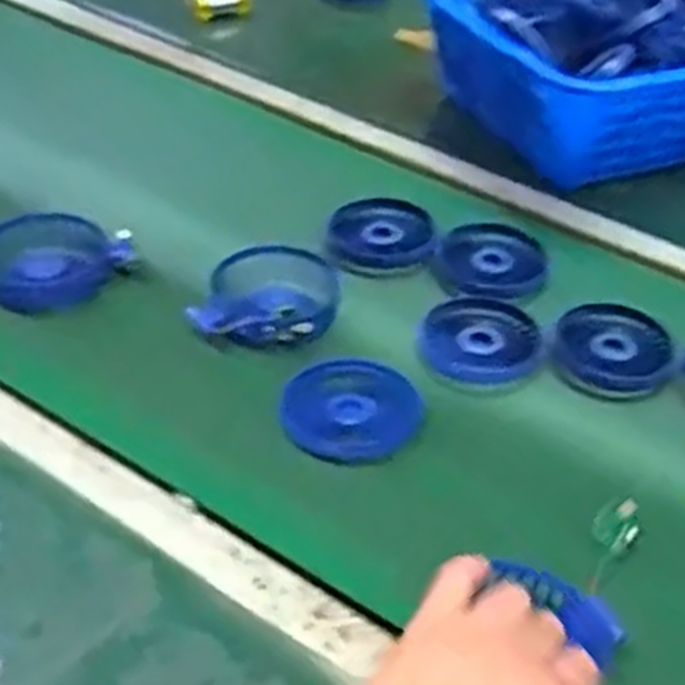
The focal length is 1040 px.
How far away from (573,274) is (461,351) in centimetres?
14.6

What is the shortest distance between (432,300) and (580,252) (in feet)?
0.490

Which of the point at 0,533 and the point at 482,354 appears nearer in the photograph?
the point at 0,533

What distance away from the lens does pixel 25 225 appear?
0.770m

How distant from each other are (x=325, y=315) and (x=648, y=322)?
0.233 meters

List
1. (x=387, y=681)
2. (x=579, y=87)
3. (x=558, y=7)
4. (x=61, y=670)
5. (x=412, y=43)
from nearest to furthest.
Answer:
(x=387, y=681), (x=61, y=670), (x=579, y=87), (x=558, y=7), (x=412, y=43)

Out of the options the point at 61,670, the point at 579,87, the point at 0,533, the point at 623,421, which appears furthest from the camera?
the point at 579,87

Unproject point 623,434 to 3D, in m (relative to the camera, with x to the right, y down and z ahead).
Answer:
(0.186, 0.061, 0.675)

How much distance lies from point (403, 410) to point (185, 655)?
21.3cm

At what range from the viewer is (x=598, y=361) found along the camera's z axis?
2.343 feet

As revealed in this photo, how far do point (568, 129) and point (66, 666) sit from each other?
0.551 m

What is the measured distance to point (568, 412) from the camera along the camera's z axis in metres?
0.689

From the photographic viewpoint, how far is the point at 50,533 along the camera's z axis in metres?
0.576

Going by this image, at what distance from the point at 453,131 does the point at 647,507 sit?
51.8 cm

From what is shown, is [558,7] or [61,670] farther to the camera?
[558,7]

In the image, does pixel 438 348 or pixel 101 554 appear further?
pixel 438 348

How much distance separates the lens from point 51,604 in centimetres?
54.4

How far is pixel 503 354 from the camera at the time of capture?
2.366 feet

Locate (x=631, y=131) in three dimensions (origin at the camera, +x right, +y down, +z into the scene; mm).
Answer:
(240, -174, 854)

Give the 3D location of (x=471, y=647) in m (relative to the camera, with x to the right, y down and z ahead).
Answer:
(0.051, 0.121, 0.403)

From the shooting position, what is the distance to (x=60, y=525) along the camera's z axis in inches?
22.77

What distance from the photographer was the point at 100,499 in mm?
599

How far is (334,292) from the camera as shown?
735 mm
